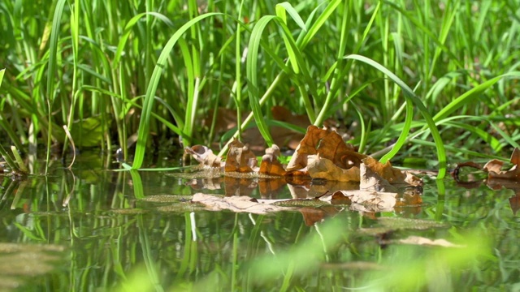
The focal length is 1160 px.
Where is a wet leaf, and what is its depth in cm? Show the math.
Position in the image: (236, 204)
Edge pixels: (192, 199), (292, 209)
Size in the image = √((292 − 192)² + (209 − 199)²) = 100 px
Real size ≈ 7.8 cm
Distance = focal length × real size ÷ size in the image = 1160 × 7.8 ÷ 100 = 90.5 cm
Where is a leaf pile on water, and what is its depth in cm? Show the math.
Position in the image: (314, 168)
Edge pixels: (185, 150), (421, 184)
Size in the image = √((421 − 185)² + (184 − 150)²) = 238 px
Real size ≈ 21.6 cm
Distance = focal length × real size ÷ size in the image = 1160 × 21.6 ÷ 238 = 105.3 cm
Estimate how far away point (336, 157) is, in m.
1.07
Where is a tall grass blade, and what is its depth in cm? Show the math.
Position in the image: (153, 88)
Edge pixels: (132, 166), (200, 15)
Size in the image = √((200 − 132)² + (166 − 15)²) = 166 px
Real size ≈ 14.9 cm
Distance = focal length × real size ÷ size in the image = 1160 × 14.9 ÷ 166 = 104.1 cm
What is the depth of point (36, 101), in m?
1.21
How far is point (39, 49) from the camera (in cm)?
131.3
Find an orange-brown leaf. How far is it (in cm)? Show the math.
Position in the image: (324, 149)
Edge pixels: (296, 148), (366, 156)
Size in the image = √((366 − 296)² + (156 − 148)²) = 70 px
Real size ≈ 6.4 cm
Distance = focal length × real size ÷ size in the image = 1160 × 6.4 ÷ 70 = 106.1 cm
